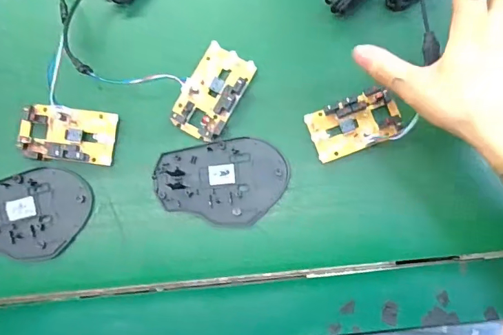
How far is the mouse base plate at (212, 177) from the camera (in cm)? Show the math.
Edges: (153, 180), (289, 180)
True size ≈ 11.5 cm
Apparent size = 289 − 153 = 136 px
Focal length ≈ 430 px
Depth = focal length × true size ÷ apparent size = 430 × 11.5 ÷ 136 = 36.4 cm
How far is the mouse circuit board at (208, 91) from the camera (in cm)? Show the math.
Edges: (235, 52), (187, 134)
True size ≈ 8.1 cm
Apparent size = √((235 − 187)² + (134 − 52)²) = 95 px
Depth = focal length × true size ÷ apparent size = 430 × 8.1 ÷ 95 = 36.7 cm
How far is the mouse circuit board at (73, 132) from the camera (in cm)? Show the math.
Edges: (19, 129), (116, 141)
True size ≈ 8.2 cm
Apparent size = √((116 − 19)² + (141 − 129)²) = 98 px
Depth = focal length × true size ÷ apparent size = 430 × 8.2 ÷ 98 = 36.0 cm
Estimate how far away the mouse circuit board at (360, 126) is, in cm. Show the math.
Edges: (311, 141), (398, 108)
True size ≈ 7.9 cm
Apparent size = √((398 − 311)² + (141 − 108)²) = 93 px
Depth = focal length × true size ÷ apparent size = 430 × 7.9 ÷ 93 = 36.5 cm
